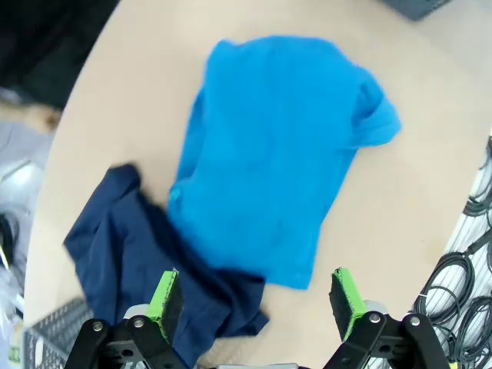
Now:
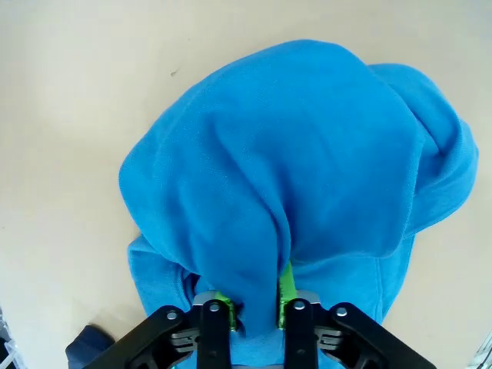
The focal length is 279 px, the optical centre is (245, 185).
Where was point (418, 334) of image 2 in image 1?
[349, 255]
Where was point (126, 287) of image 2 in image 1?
[174, 138]
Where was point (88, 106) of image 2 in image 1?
[200, 36]
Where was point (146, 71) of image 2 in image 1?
[237, 32]
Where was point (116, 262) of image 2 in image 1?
[177, 120]
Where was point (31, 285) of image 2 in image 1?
[100, 126]
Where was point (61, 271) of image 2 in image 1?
[133, 119]
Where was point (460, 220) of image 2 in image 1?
[387, 171]
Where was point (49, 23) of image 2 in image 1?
out of view
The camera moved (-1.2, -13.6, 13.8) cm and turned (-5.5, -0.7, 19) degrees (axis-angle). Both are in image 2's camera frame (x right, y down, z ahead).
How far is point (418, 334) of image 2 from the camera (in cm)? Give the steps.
Same point in image 1: (349, 255)
Lens distortion: too large to triangulate
Estimated depth ≈ 20.7 cm
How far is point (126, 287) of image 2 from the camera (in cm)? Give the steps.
Same point in image 1: (174, 138)
Lens distortion: too large to triangulate
Estimated depth ≈ 19.0 cm
